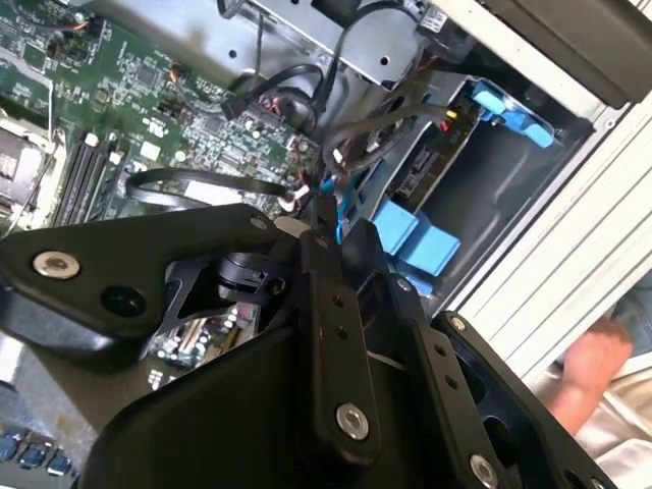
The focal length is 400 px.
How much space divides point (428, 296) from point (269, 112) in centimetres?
18.7

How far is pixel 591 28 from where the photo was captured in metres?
0.173

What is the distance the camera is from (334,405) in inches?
2.56

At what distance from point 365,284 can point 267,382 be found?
5.8cm

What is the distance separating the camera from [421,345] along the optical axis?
3.53 inches

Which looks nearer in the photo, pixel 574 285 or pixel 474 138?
pixel 474 138

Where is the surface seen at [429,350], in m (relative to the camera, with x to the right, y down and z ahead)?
(0.023, 0.023, 0.088)

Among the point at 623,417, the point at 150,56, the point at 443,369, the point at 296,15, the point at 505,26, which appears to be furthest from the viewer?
the point at 623,417

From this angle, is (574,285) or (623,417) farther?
(623,417)

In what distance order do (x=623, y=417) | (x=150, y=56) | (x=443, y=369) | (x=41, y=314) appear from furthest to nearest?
(x=623, y=417), (x=150, y=56), (x=443, y=369), (x=41, y=314)

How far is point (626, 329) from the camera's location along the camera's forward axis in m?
0.648

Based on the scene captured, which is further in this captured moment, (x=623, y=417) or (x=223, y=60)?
(x=623, y=417)

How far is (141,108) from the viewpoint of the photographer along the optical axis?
31.5 cm

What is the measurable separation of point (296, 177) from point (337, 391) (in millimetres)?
292

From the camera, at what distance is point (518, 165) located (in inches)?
9.67

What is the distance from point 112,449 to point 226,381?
2.0 centimetres

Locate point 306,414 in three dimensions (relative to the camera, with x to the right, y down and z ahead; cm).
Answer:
(-0.3, 2.7, 6.5)

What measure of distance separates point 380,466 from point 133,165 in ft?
1.090

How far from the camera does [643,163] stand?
38.2cm

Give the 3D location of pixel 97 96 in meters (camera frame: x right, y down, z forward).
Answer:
(-0.175, -0.114, 0.308)

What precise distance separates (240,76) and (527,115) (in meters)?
0.218

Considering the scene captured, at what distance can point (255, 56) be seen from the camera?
317 millimetres

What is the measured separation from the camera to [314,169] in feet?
1.038
